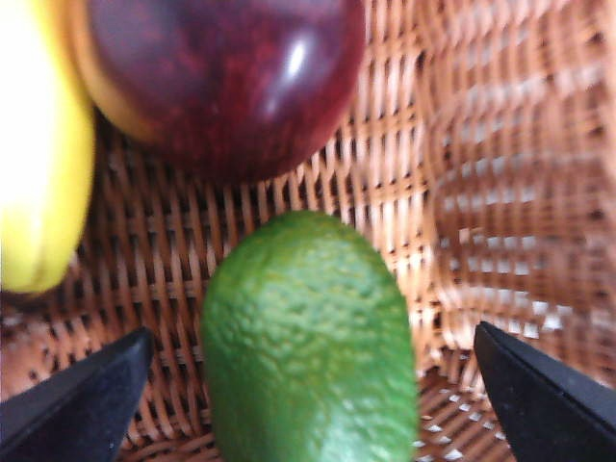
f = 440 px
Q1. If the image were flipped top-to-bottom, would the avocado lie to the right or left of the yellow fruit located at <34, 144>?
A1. Right.

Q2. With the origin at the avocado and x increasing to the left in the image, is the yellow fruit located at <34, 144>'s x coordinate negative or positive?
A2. Positive.

